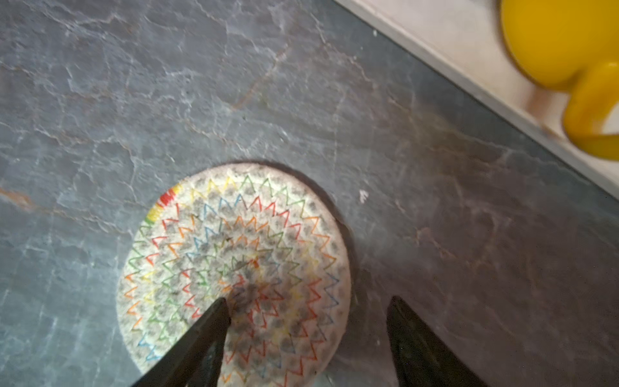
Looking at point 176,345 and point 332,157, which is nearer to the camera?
point 176,345

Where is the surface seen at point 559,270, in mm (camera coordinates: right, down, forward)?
(126, 39, 108)

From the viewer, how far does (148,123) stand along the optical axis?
0.108 m

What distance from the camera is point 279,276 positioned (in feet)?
0.328

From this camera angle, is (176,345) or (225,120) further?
(225,120)

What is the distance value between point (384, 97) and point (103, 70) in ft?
0.469

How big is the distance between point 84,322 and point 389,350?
14.6 cm

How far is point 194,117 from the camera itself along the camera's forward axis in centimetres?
10.9

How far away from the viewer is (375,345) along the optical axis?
0.104 metres

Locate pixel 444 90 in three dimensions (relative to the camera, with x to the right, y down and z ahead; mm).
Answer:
(71, -47, 112)

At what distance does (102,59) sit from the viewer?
110mm

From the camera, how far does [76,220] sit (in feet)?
0.344

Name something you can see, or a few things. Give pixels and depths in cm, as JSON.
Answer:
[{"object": "beige crocheted coaster", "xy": [234, 255], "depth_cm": 10.0}]

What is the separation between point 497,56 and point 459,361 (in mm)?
130

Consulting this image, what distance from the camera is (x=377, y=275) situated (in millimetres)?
106

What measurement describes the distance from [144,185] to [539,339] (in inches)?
8.10

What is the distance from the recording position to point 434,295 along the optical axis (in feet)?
0.349
